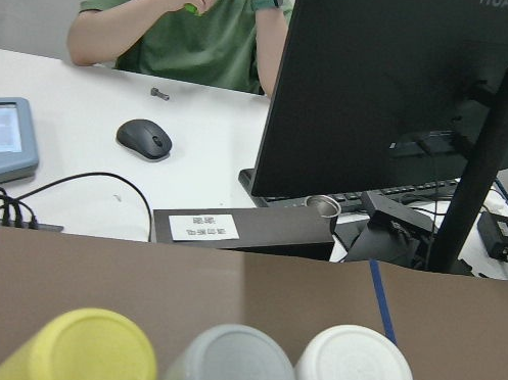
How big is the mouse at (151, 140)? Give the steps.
Physical size ≈ 9.6 cm
Opposite edges: (122, 125), (170, 150)
Size in the image = √((170 − 122)² + (150 − 125)²) = 54 px
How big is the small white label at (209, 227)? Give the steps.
Physical size ≈ 7.9 cm
Opposite edges: (171, 227), (235, 227)
Size in the image = 235 − 171 = 64 px
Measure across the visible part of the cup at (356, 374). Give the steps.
Physical size ≈ 5.8 cm
Opposite edges: (295, 373), (411, 375)
Size in the image = √((411 − 295)² + (375 − 373)²) = 116 px
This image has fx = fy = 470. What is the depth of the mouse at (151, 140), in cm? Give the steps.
Depth = focal length × physical size ÷ size in the image = 470 × 9.6 ÷ 54 = 83.6 cm
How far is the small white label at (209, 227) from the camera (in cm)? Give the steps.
Depth = focal length × physical size ÷ size in the image = 470 × 7.9 ÷ 64 = 58.0 cm
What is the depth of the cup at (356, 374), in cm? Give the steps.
Depth = focal length × physical size ÷ size in the image = 470 × 5.8 ÷ 116 = 23.5 cm
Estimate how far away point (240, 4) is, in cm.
113.3
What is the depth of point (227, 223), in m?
0.611
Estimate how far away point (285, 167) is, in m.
0.546
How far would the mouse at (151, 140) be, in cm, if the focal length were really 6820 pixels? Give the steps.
Depth = focal length × physical size ÷ size in the image = 6820 × 9.6 ÷ 54 = 1212.4 cm
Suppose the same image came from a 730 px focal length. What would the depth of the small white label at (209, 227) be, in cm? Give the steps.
Depth = focal length × physical size ÷ size in the image = 730 × 7.9 ÷ 64 = 90.1 cm
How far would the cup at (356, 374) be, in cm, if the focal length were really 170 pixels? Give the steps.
Depth = focal length × physical size ÷ size in the image = 170 × 5.8 ÷ 116 = 8.5 cm
